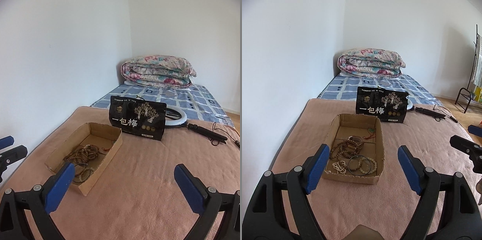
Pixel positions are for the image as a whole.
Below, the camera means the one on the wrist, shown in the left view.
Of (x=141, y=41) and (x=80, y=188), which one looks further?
(x=141, y=41)

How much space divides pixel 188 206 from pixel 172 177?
110 mm

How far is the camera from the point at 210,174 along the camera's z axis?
279mm

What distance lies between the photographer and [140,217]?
0.215m

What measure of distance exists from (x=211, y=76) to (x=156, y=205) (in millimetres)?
1679

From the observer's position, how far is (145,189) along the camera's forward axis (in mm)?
284

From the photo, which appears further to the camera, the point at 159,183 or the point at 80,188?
the point at 159,183

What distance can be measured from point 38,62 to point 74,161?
467mm

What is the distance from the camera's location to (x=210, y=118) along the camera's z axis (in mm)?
585

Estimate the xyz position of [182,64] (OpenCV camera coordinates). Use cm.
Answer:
(56.3, -51.5, 90.4)

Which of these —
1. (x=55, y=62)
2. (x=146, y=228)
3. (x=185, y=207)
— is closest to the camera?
(x=146, y=228)

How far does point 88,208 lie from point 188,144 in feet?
1.377

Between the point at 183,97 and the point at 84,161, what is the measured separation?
889mm

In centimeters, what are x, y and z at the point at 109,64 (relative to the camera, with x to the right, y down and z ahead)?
(-9.9, -51.4, 100.9)

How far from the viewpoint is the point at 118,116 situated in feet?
1.653

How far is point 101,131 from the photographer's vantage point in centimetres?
48.6

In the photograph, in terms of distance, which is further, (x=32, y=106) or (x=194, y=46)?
(x=194, y=46)

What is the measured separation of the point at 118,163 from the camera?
0.375 m

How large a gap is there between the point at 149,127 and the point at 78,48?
0.634 meters

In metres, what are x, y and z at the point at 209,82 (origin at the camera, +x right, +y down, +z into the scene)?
(1.195, -0.531, 1.234)

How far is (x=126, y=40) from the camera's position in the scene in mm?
1248

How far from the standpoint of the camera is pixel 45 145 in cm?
46.6

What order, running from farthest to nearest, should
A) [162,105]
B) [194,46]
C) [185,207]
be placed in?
[194,46], [162,105], [185,207]
